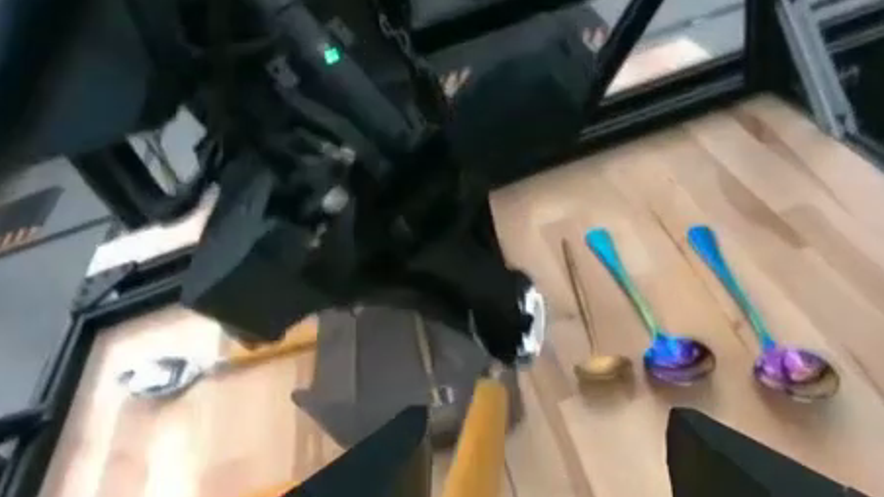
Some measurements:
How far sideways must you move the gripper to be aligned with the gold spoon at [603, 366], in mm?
63 mm right, approximately.

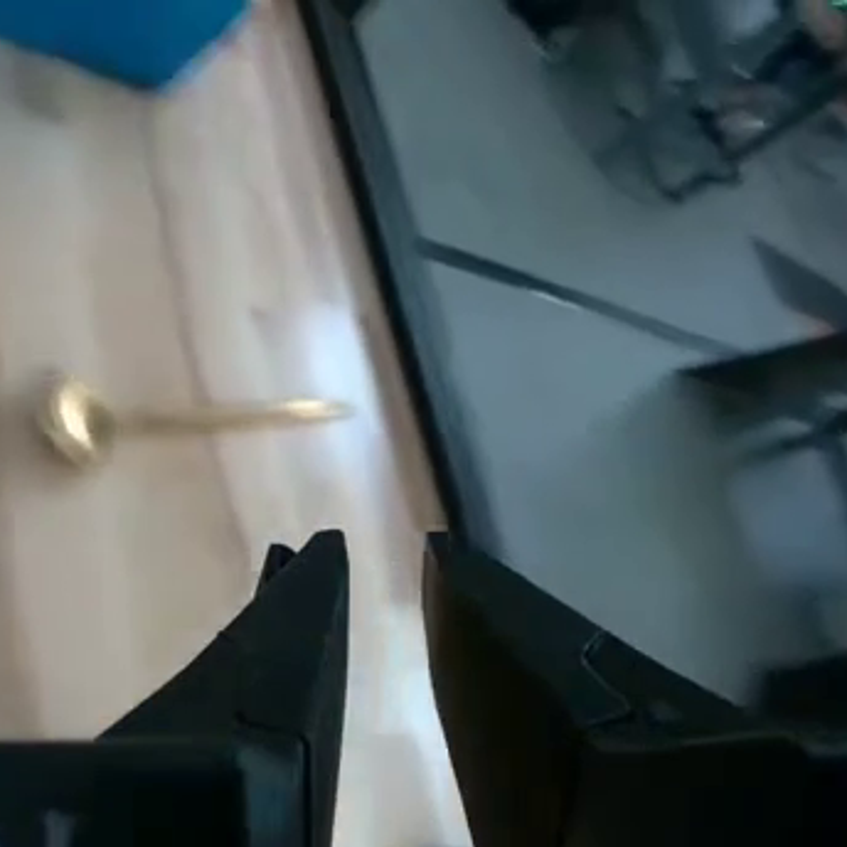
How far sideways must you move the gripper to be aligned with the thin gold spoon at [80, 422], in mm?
105 mm left, approximately.

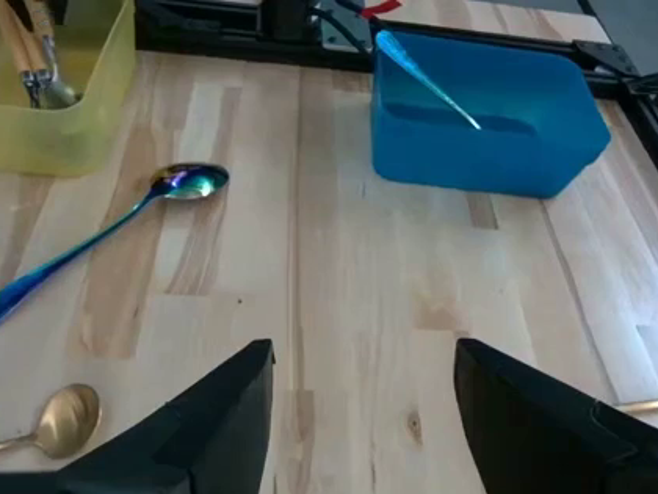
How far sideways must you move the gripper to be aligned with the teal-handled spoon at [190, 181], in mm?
114 mm left, approximately.

